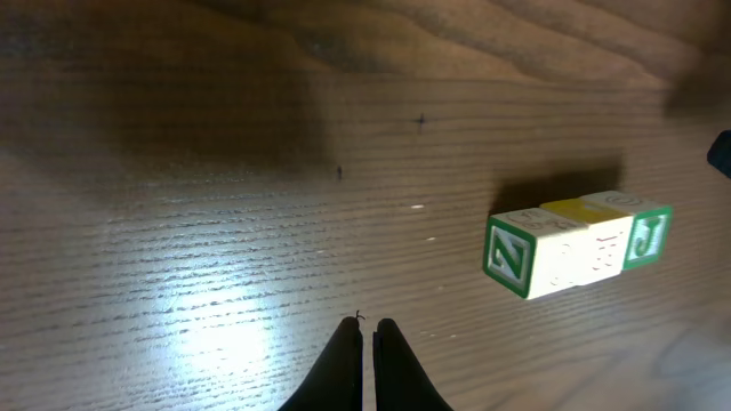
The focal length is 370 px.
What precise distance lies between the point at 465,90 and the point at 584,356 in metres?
0.203

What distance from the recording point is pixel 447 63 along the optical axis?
0.473 feet

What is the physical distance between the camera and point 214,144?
0.119 meters

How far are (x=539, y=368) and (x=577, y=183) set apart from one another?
11.7 cm

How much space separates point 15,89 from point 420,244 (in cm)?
14.2

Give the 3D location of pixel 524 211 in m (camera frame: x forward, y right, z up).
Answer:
(0.177, 0.075, -0.003)

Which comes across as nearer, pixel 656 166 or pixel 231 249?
pixel 231 249

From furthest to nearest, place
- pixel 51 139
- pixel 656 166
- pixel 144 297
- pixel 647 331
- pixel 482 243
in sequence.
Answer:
pixel 647 331 > pixel 656 166 > pixel 482 243 > pixel 144 297 > pixel 51 139

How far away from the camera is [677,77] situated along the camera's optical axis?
203mm

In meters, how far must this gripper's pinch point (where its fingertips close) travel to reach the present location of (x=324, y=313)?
0.062

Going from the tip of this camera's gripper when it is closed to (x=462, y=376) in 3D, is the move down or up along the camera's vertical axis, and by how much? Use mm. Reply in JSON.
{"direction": "down", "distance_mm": 58}

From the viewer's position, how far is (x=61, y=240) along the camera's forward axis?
10.9 cm

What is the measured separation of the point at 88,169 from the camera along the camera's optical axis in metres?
0.107

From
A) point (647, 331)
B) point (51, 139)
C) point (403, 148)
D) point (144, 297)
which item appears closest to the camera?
point (51, 139)

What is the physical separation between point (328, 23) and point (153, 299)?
110mm

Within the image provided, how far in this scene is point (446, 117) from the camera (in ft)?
0.494

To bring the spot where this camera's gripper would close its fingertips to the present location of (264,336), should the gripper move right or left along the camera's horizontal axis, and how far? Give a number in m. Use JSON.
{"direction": "left", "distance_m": 0.040}

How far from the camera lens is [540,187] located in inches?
7.23

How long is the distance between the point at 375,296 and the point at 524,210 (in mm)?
83

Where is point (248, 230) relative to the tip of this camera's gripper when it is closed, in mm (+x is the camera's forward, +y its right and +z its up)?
(36, -41, 25)

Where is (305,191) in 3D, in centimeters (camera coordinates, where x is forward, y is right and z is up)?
(13.6, -2.3, 0.6)

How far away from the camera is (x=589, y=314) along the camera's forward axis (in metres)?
0.233

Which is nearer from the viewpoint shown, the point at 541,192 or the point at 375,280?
the point at 375,280

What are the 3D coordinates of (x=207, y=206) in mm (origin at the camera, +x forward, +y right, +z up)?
(123, -54, 0)

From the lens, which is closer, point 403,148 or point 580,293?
point 403,148

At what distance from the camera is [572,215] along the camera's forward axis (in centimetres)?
17.2

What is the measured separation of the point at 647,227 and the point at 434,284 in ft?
0.352
